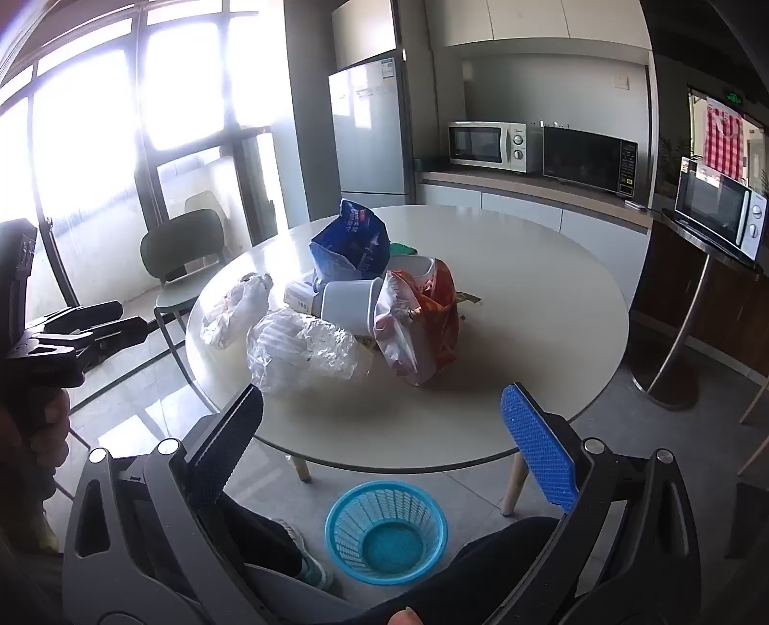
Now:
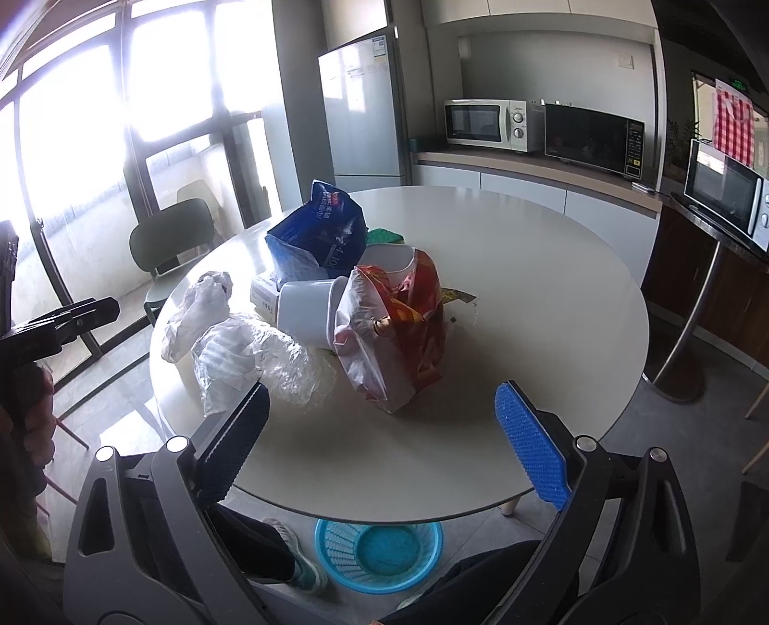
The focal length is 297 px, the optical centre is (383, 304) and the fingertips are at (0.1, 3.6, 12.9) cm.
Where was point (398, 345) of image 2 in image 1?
[426, 330]
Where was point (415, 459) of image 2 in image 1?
[438, 418]
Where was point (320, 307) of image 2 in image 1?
[362, 300]
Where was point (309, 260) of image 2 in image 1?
[347, 264]
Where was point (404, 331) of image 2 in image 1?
[431, 319]
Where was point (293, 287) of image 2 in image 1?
[336, 285]
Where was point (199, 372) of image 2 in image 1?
[256, 353]
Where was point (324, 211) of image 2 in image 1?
[352, 226]
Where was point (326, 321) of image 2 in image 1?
[367, 312]
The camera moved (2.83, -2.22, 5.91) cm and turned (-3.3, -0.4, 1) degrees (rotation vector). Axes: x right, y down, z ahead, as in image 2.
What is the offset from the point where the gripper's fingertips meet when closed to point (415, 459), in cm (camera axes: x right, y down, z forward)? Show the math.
Same point in image 1: (438, 418)
Lens distortion: too large to triangulate
Estimated depth ≈ 18.1 cm
Right of the camera ≈ 2.2 cm
Down from the camera ≈ 10.6 cm
From the fingertips = (right, down, depth) − fingertips = (2.2, 10.6, 18.1) − (0.1, 3.6, 12.9) = (2.1, 7.0, 5.2) cm
If I closed now, would that point be between the fingertips? no
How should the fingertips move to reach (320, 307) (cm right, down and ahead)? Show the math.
Same point in image 1: (362, 300)
Lens distortion: small
Corrected for the turn = (362, 300) rotated by (3.3, 0.4, -1) degrees = (364, 283)
Disparity in x = 364 − 320 = 44 px
Pixels from centre = 364 − 383 = -19 px
Depth = (focal length × move right − pixels from centre × move ahead) ÷ disparity = (297 × 2.83 − (-19) × 5.91) ÷ 44 = (840.51 − (-112.29)) ÷ 44 = 952.8 ÷ 44 = 21.7 cm
Right of the camera = (x − centre x) × depth ÷ focal length = (320 − 383) × 21.7 ÷ 297 = -4.6 cm
Down from the camera = (y − centre y) × depth ÷ focal length = (307 − 304) × 21.7 ÷ 297 = 0.2 cm
From the fingertips = (right, down, depth) − fingertips = (-4.6, 0.2, 21.7) − (0.1, 3.6, 12.9) = (-4.7, -3.4, 8.8) cm
If I closed now, would that point be between the fingertips? no
